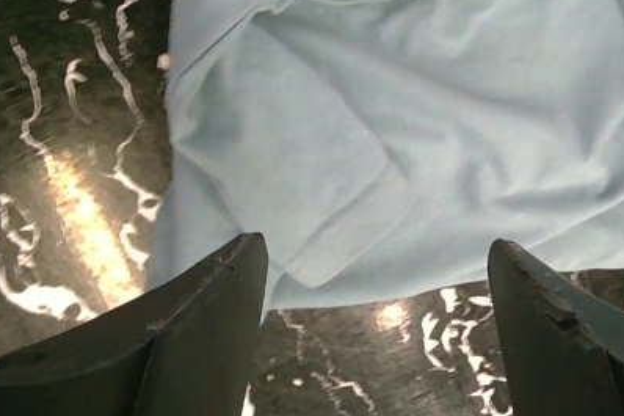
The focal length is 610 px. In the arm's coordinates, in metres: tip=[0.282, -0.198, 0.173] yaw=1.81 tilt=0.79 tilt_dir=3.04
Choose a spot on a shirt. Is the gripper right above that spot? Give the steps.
Shirt: pixel (508, 43)
Going straight down, the gripper lands at: (289, 180)
Error right in the picture ≈ 0.119 m
Error up in the picture ≈ 0.065 m
Picture right, in the arm's axes = (cos(yaw), sin(yaw)) = (cos(1.81), sin(1.81)) = (-0.237, 0.972)
Picture up, in the arm's axes = (-sin(yaw), cos(yaw)) = (-0.972, -0.237)
Move = error right × picture right + error up × picture up = 0.119 × (-0.237, 0.972) + 0.065 × (-0.972, -0.237) = (-0.091, 0.100) m
New position = tip + move = (0.282, -0.198) + (-0.091, 0.100) = (0.191, -0.098) m
Length of the move = √((-0.091)² + 0.100²) = 0.135 m
Lined up (within 0.02 m)? 0.135 ≥ 0.02, so no
